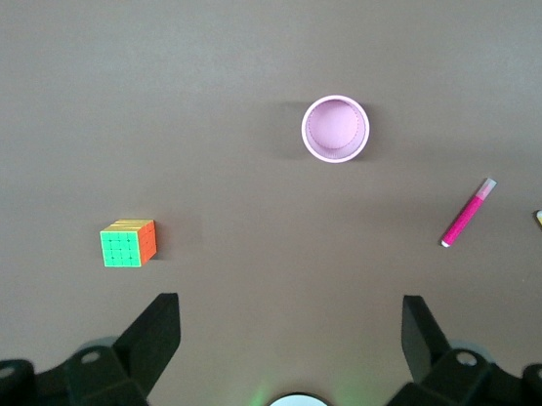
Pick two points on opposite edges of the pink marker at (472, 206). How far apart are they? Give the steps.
Actual size ≈ 13.5 cm
Opposite edges: (443, 246), (493, 179)
Apparent size = √((493 - 443)² + (246 - 179)²) = 84 px
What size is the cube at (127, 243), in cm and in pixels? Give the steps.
Actual size ≈ 8.0 cm
Opposite edges: (102, 243), (155, 243)
Apparent size = 155 - 102 = 53 px
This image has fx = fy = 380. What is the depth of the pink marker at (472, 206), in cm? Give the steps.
Distance = focal length · actual size / apparent size = 380 · 13.5 / 84 = 61.1 cm
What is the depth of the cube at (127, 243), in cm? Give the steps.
Distance = focal length · actual size / apparent size = 380 · 8.0 / 53 = 57.4 cm
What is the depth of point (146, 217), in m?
0.641
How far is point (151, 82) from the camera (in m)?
0.595
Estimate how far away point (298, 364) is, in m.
0.690
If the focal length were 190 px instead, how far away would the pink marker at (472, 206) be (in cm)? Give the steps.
Distance = focal length · actual size / apparent size = 190 · 13.5 / 84 = 30.5 cm
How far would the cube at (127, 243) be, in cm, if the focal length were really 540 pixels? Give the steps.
Distance = focal length · actual size / apparent size = 540 · 8.0 / 53 = 81.5 cm
